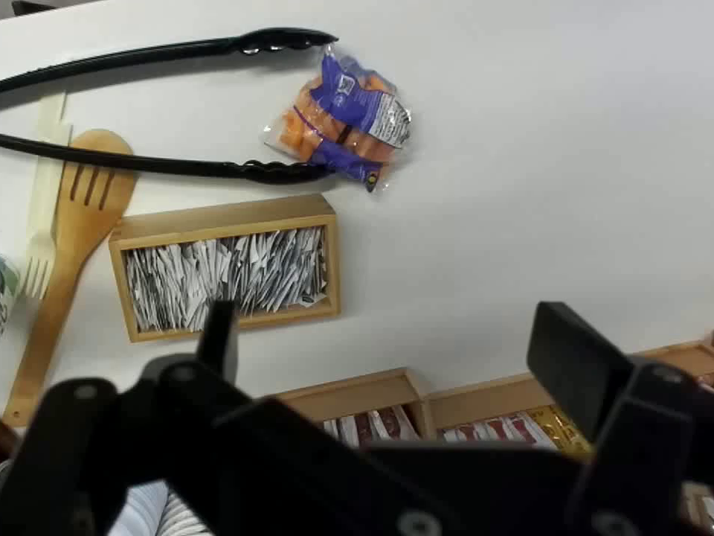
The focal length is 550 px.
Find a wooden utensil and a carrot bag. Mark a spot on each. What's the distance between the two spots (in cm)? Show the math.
Wooden utensil: pixel (95, 192), depth ≈ 45.6 cm
Carrot bag: pixel (340, 129), depth ≈ 43.7 cm
Difference in the image plane ≈ 20.8 cm
Depth difference = 45.6 - 43.7 = 1.9 cm
Straight-line distance = √(difference in the image plane² + depth difference²) = √(20.8² + 1.9²) = 20.9 cm
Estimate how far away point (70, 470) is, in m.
0.088
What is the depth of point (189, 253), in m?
0.426
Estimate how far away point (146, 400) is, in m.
0.115
